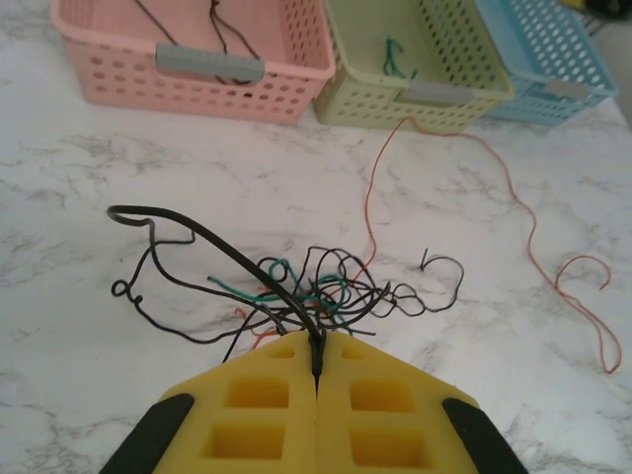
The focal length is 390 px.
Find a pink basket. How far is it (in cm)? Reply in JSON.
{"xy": [115, 43], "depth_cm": 26.3}
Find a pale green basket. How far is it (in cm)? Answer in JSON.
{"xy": [356, 98], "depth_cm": 37.0}
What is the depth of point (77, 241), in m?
0.28
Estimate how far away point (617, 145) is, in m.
0.61
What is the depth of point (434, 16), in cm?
51.0
